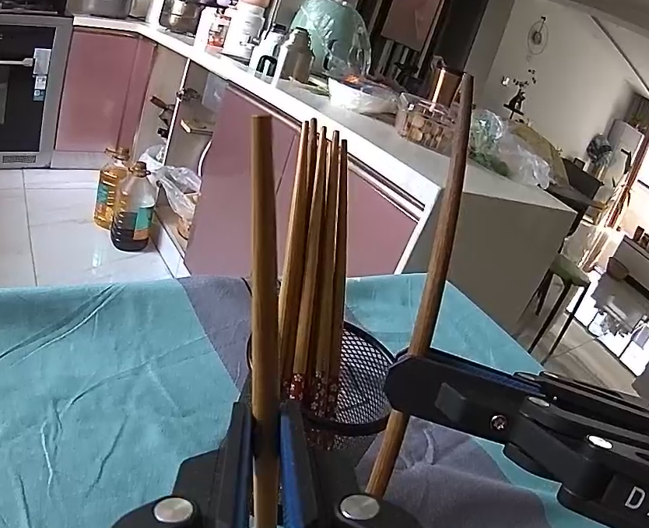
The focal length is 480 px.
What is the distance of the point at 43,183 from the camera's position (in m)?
1.911

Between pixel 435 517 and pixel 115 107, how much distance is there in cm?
229.7

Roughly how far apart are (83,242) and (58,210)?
0.275 m

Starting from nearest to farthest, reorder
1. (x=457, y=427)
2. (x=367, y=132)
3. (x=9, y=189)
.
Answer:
1. (x=457, y=427)
2. (x=367, y=132)
3. (x=9, y=189)

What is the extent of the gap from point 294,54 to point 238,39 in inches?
17.85

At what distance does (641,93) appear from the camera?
197.12 inches

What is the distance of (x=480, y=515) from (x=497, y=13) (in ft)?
15.043

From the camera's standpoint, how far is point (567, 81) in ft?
14.820

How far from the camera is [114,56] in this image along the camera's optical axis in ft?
6.311

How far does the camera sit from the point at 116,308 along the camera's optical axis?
33.2 centimetres

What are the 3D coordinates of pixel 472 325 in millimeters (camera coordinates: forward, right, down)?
(529, 171, 68)

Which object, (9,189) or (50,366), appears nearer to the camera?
(50,366)

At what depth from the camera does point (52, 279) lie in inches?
55.04

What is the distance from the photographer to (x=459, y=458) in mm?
333

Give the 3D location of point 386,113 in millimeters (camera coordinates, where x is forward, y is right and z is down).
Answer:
(1130, 157, -367)

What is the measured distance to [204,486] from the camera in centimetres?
8.0

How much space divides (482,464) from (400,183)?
0.538m

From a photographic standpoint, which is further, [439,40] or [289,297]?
[439,40]

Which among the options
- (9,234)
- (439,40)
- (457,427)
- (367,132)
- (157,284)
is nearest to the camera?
(457,427)

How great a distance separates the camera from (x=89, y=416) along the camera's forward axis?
0.825 ft

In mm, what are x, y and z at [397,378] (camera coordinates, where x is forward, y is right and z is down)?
(141, 22, 34)

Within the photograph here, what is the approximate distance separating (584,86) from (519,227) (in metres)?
5.010

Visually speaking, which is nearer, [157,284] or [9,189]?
[157,284]
